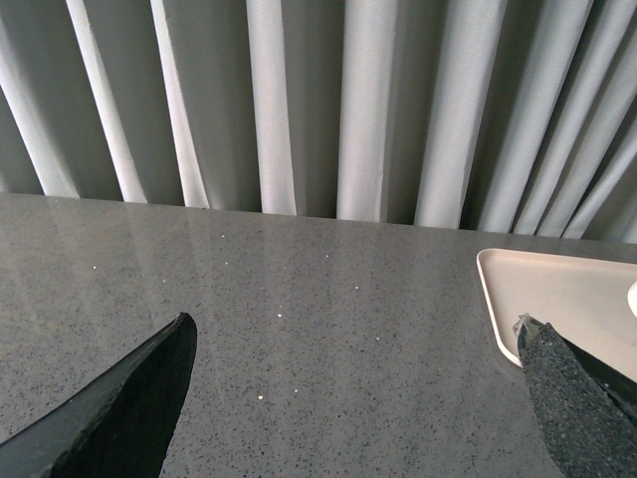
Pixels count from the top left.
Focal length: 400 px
So how much further back is the spot at <156, 212> than the spot at <498, 319>, then? Write numbers in words.
Answer: Twenty-three centimetres
Is the spot at <67, 268> or the spot at <456, 223> the nearer one?
Answer: The spot at <67, 268>
Compute the depth of the spot at <589, 171> in camera coordinates. Write numbers in words.
Answer: Fifty-seven centimetres
what depth is the spot at <400, 58> at
Write numbers in words.
Answer: Fifty-two centimetres
Now find how far the spot at <498, 319> is from the spot at <231, 309>. Write numbers in words.
Answer: Thirty-one centimetres
In this picture, how far from the camera is the spot at <231, 309>? Write numbers in words.
Answer: Forty-seven centimetres
Compute the norm of the vector from the spot at <400, 58> to the spot at <456, 223>. Write numbers in words.
Answer: Twenty-eight centimetres
